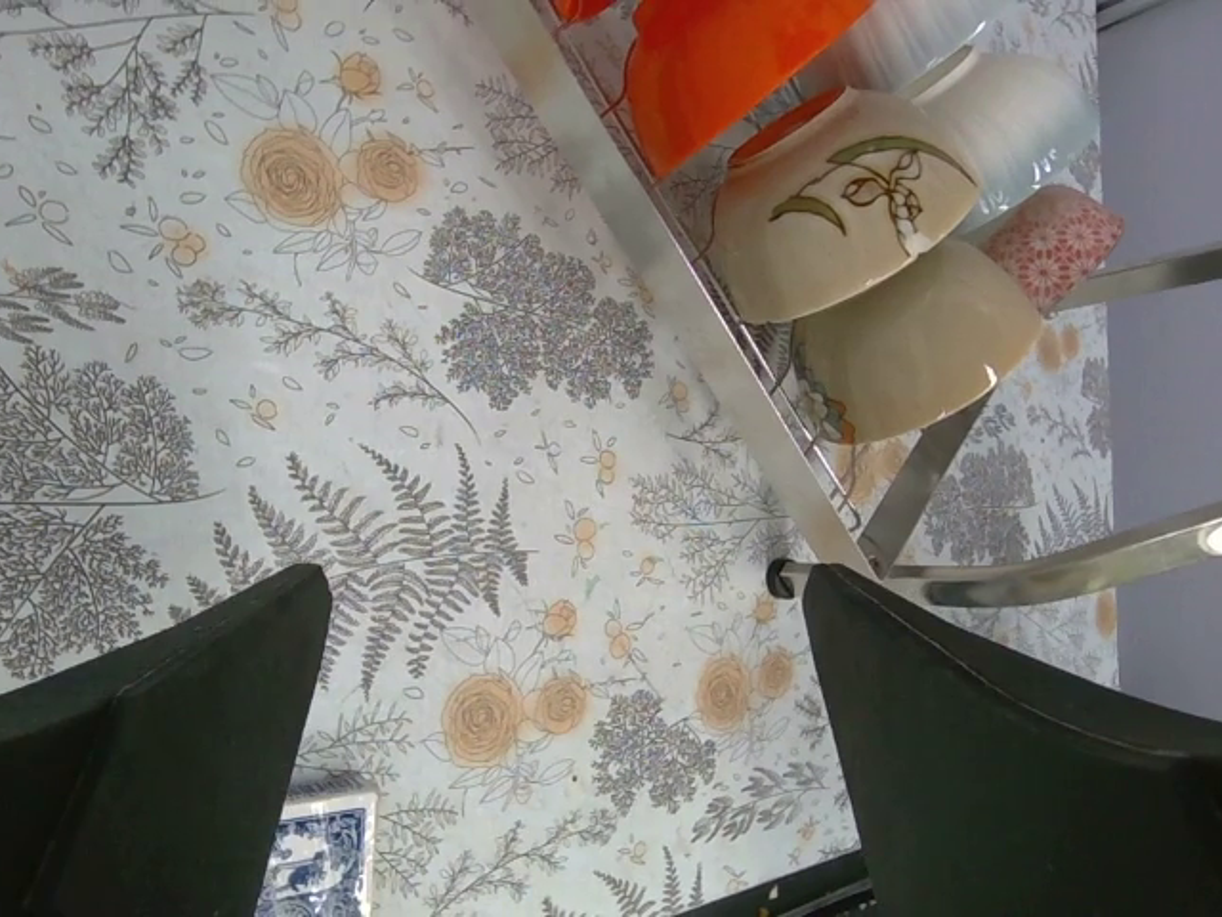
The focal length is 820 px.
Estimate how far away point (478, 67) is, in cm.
37.3
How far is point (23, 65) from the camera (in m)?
0.271
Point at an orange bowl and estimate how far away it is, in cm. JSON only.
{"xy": [722, 48], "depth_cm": 30.7}
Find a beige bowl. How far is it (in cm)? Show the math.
Location: (844, 191)
Edges: (718, 272), (940, 128)
Apparent span = √((940 - 718)² + (272 - 128)²) = 265 px
True span ≈ 10.4 cm
Distance = focal length × true span / apparent span = 820 × 10.4 / 265 = 32.2 cm
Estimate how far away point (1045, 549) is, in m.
0.652
